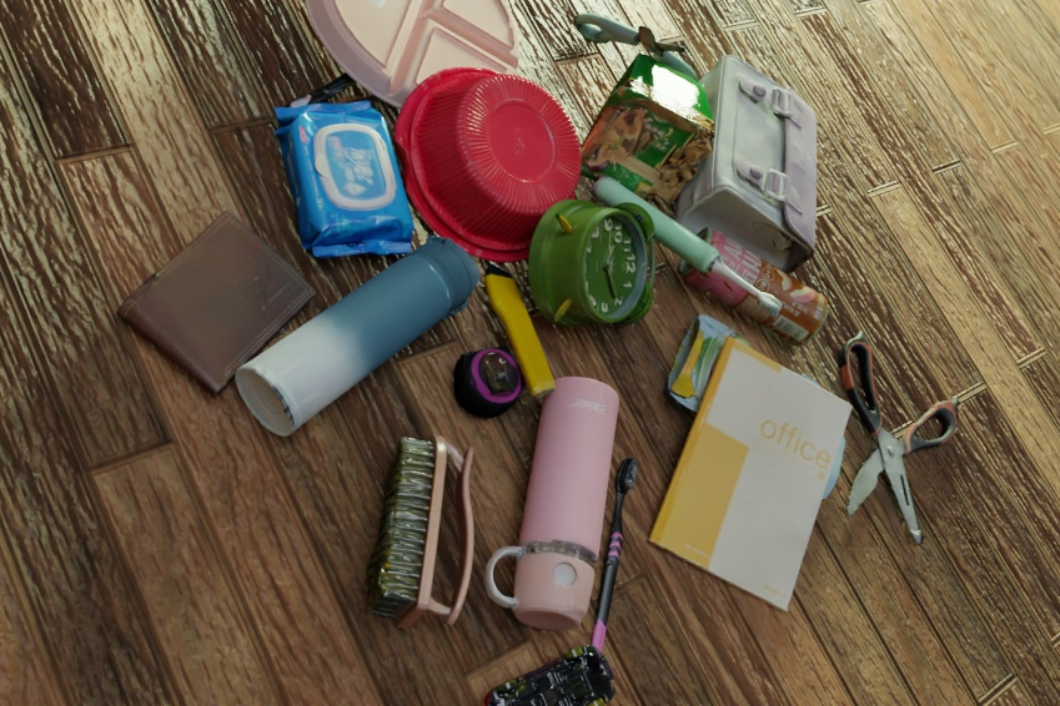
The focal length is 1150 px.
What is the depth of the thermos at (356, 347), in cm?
92.7
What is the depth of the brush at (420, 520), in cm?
87.4
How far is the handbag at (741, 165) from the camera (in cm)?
119.8
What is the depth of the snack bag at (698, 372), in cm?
109.1
